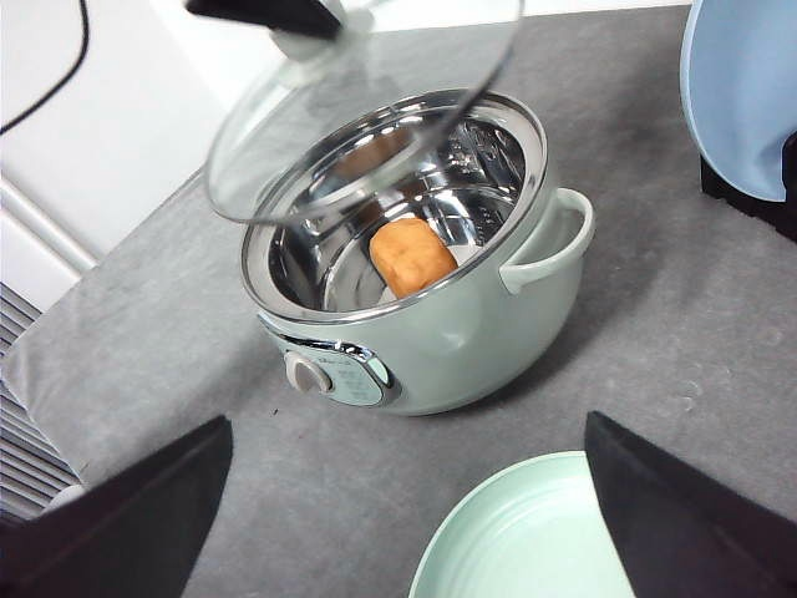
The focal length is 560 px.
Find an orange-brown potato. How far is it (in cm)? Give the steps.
Position in the image: (411, 256)
Edges: (380, 273), (436, 235)
Span in the image = √((436 − 380)² + (273 − 235)²) = 68 px
True span ≈ 5.1 cm
Depth = focal length × true span / span in the image = 560 × 5.1 / 68 = 42.0 cm
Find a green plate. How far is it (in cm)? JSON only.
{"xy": [527, 536], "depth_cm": 34.0}
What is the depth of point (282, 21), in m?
0.398
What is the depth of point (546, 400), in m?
0.401
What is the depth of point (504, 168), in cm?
42.8
